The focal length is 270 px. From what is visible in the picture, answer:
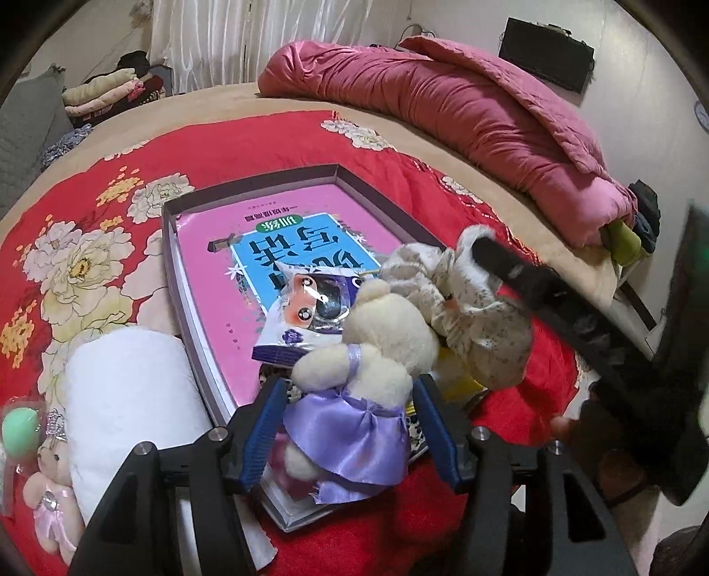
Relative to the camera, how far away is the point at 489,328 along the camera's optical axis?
0.113 m

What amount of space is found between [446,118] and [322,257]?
1.931ft

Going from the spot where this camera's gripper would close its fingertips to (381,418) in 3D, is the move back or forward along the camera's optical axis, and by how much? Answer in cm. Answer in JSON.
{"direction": "back", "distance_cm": 2.3}

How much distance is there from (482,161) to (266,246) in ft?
1.811

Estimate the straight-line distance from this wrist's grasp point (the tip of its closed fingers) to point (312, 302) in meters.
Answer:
0.064

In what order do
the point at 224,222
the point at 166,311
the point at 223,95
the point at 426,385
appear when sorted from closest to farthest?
the point at 426,385 → the point at 166,311 → the point at 224,222 → the point at 223,95

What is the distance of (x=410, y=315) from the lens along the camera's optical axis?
0.125 m

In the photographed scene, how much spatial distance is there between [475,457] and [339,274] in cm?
15.9

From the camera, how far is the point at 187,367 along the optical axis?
124 mm

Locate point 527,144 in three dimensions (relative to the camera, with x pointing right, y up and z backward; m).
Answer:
(0.371, 0.350, -0.407)

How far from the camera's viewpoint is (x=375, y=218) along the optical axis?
301mm

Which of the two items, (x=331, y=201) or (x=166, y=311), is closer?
(x=166, y=311)

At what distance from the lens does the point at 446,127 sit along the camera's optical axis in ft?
1.824

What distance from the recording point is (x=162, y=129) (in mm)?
487

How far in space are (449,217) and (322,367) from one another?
0.936 ft

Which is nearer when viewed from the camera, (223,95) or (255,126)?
(255,126)

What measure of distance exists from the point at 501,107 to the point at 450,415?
67.5cm

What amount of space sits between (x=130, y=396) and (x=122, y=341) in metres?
0.030

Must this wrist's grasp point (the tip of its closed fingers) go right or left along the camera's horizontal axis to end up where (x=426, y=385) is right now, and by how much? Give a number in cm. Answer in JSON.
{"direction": "right", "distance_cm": 3.0}

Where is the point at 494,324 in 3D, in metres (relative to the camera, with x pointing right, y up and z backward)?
(0.065, -0.007, -0.111)

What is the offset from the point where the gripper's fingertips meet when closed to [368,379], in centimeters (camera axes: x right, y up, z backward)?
(0.7, 0.5, 2.0)

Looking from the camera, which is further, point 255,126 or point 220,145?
point 255,126

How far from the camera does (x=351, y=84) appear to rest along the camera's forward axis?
67.4cm

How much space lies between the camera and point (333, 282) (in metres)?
0.191

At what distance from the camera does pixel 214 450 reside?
0.065 m

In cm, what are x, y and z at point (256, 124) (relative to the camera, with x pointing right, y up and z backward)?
(-20.6, 40.1, -46.5)

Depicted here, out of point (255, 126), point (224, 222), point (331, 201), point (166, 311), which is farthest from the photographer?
point (255, 126)
